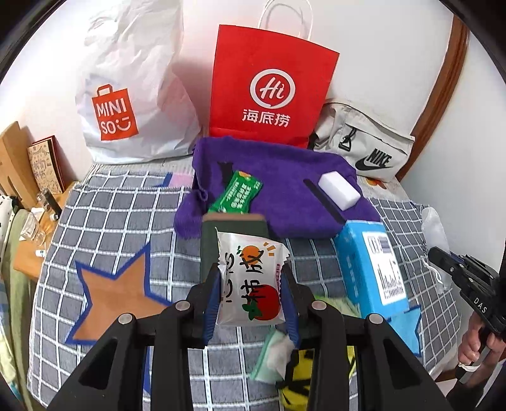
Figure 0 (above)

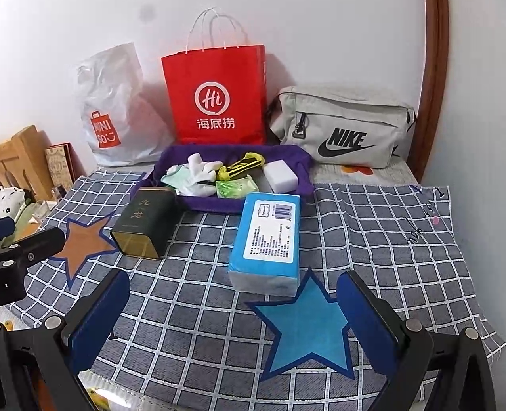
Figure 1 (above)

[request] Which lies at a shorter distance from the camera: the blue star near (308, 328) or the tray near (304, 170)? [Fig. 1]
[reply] the blue star
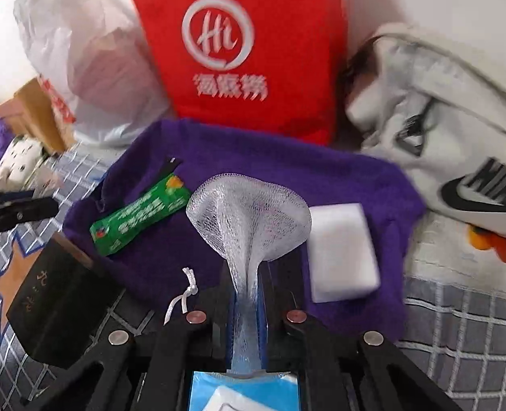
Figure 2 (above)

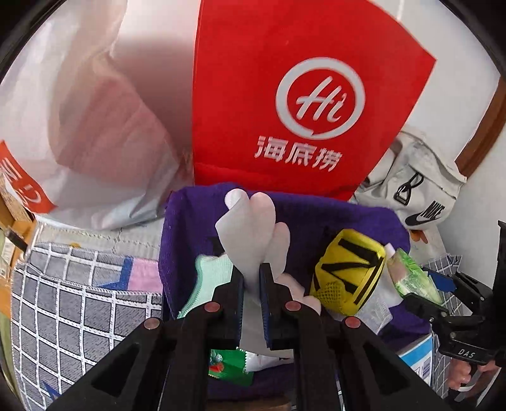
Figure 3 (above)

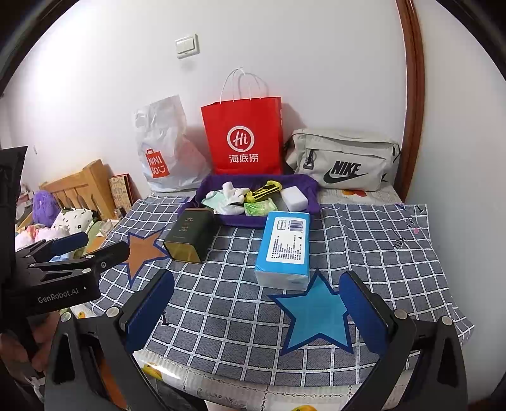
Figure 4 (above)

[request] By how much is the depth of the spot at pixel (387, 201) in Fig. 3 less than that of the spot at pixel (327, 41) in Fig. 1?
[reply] 252 mm
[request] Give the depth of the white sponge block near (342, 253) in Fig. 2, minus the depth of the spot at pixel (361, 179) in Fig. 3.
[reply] -44 mm
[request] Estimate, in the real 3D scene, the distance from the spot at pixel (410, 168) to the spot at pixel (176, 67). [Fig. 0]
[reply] 861 mm
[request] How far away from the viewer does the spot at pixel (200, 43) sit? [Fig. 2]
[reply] 224 mm
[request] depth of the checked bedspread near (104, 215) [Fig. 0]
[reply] 256 mm
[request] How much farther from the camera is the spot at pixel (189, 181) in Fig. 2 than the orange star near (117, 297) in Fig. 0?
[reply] 103 mm
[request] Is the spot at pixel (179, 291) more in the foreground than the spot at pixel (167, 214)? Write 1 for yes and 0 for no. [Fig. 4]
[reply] 1
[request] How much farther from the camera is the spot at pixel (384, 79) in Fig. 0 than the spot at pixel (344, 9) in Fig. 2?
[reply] 155 mm
